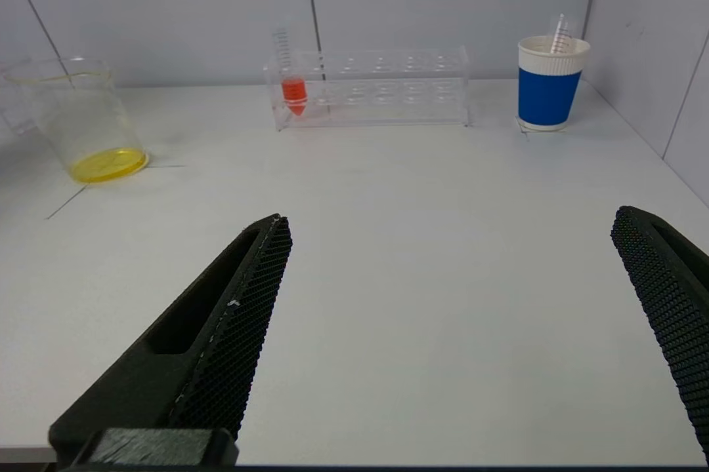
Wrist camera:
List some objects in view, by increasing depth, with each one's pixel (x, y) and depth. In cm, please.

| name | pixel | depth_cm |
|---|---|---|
| clear plastic beaker | [74, 102] | 38.7 |
| blue white paper cup | [548, 82] | 46.2 |
| clear plastic tube | [562, 42] | 49.0 |
| clear plastic tube | [294, 91] | 51.1 |
| clear test tube rack | [412, 86] | 60.0 |

